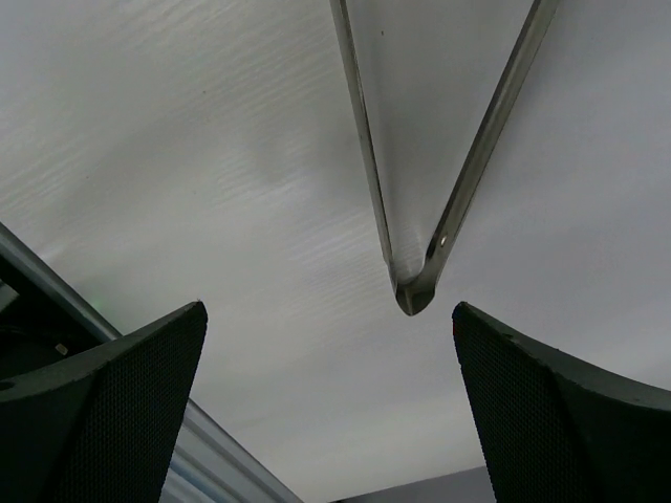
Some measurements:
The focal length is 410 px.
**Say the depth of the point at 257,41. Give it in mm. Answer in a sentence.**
The point at 257,41 sits 156 mm from the camera.

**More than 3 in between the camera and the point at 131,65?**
Yes.

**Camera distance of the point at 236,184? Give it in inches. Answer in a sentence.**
The point at 236,184 sits 7.5 in from the camera.

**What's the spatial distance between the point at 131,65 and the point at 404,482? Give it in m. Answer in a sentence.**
The point at 404,482 lies at a distance from the point at 131,65 of about 0.347 m.

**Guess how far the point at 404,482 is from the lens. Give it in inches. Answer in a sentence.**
Along the camera's viewing axis, the point at 404,482 is 13.3 in out.

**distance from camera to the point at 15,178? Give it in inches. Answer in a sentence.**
The distance between the lens and the point at 15,178 is 7.6 in.

